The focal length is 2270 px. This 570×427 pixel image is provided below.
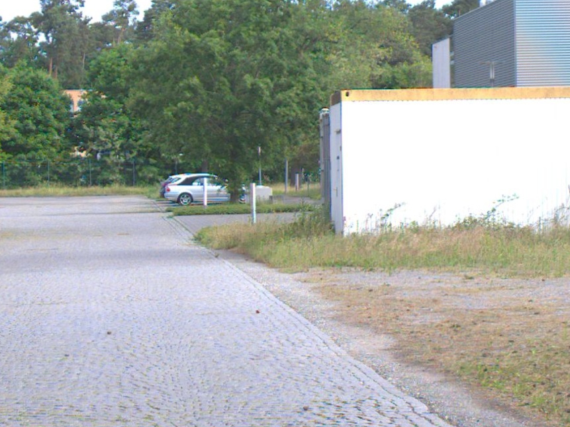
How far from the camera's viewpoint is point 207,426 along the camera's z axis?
1356cm

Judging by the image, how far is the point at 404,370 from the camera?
17.1 m

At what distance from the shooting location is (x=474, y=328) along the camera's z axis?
21.2m

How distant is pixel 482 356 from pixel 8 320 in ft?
21.6

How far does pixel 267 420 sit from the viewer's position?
13686 mm

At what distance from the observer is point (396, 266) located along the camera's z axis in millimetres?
33386

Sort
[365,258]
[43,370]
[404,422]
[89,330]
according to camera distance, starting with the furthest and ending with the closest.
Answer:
[365,258] → [89,330] → [43,370] → [404,422]

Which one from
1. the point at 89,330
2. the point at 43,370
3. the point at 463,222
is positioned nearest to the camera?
the point at 43,370

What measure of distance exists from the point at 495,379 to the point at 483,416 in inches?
101

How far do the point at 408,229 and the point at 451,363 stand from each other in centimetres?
1926

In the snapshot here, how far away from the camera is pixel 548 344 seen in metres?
19.2

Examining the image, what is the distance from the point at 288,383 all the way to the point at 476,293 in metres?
10.9

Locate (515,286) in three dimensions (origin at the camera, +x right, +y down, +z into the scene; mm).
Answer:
(2808, 887, 27935)

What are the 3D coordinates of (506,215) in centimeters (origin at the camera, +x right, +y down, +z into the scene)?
(369, 3, 3811)

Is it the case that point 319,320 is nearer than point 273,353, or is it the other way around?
point 273,353

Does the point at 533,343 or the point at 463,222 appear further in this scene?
the point at 463,222

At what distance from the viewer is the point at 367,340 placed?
19926mm

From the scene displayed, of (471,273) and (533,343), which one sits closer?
(533,343)

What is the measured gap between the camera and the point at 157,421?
45.4ft

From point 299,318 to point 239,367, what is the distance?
5.46 meters

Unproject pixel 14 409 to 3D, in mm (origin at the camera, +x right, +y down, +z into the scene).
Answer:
(-1751, 1260, 14609)

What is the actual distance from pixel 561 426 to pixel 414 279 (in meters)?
16.4

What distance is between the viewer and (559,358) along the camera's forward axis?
18039 millimetres
